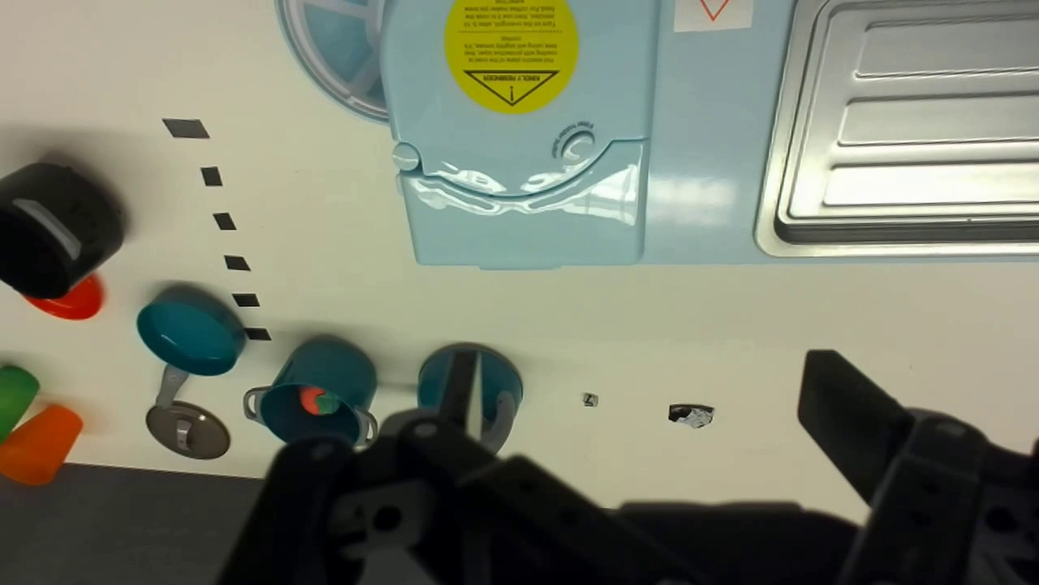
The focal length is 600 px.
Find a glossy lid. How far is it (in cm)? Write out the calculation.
Location: (519, 235)
Edges: (394, 134), (649, 134)
Span in the image = 649 - 394 = 255 px
True span ≈ 14.0 cm
Distance from the camera = focal length × true span / span in the image = 600 × 14.0 / 255 = 32.9 cm
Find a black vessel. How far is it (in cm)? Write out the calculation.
Location: (77, 206)
Edges: (62, 166), (62, 296)
Span in the image = 296 - 166 = 130 px
True span ≈ 12.9 cm
Distance from the camera = focal length × true span / span in the image = 600 × 12.9 / 130 = 59.5 cm
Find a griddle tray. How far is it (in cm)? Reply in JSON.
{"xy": [916, 121], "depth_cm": 30.5}
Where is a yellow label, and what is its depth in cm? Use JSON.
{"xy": [512, 52], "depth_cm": 29.8}
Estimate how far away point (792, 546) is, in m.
0.088
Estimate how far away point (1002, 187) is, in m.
0.324
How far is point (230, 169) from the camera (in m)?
0.593
